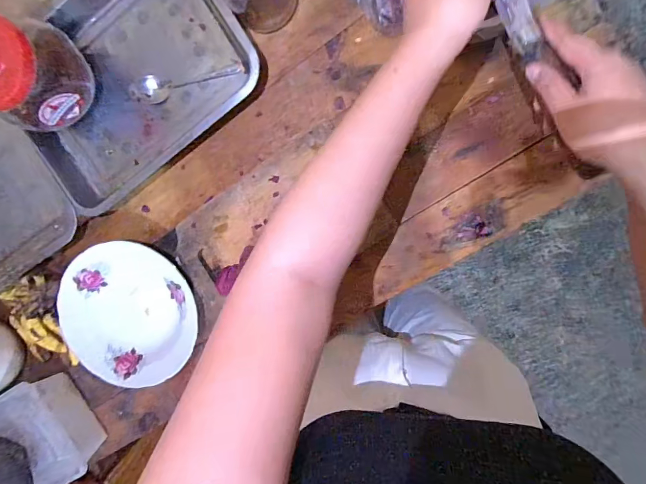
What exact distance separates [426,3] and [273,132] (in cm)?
28.9

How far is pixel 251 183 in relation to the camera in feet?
1.73

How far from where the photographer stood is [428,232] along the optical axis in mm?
527

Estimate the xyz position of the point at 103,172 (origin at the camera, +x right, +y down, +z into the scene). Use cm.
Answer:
(-32.4, -10.2, 55.5)

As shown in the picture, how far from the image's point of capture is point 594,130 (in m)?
0.29

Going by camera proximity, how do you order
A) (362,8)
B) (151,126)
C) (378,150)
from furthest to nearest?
1. (151,126)
2. (362,8)
3. (378,150)

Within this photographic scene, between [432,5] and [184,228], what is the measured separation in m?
0.41

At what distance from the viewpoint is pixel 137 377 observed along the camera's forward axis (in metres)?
0.56

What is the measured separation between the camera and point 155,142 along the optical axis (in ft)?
1.79

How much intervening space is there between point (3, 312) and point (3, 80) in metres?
0.35

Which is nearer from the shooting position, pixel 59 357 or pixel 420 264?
pixel 420 264

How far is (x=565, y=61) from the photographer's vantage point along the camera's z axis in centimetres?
31.4

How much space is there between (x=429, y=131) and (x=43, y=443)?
70.5cm

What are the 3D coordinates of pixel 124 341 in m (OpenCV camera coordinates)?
(-0.307, 0.153, 0.576)

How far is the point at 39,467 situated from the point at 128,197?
1.365ft

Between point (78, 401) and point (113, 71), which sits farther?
point (78, 401)

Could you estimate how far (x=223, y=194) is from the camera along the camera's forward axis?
1.739 ft

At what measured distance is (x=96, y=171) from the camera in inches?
21.79

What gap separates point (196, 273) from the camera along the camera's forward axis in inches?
21.97

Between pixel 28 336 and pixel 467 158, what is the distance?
677 millimetres

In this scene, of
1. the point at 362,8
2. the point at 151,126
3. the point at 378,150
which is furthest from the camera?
the point at 151,126

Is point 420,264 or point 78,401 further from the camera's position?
point 78,401

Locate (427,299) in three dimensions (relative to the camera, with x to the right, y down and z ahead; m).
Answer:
(0.197, 0.108, 0.720)
